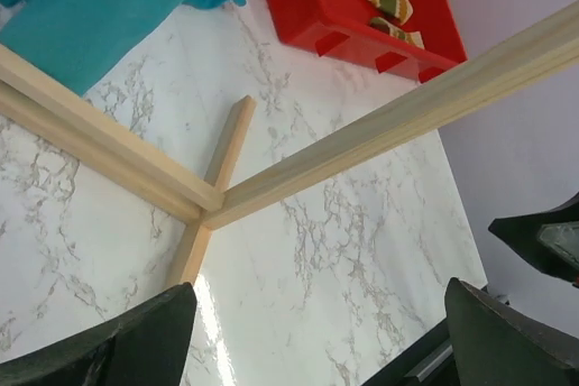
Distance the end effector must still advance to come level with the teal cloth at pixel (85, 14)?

15 centimetres

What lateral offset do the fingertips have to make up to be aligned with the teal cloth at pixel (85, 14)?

12 centimetres left

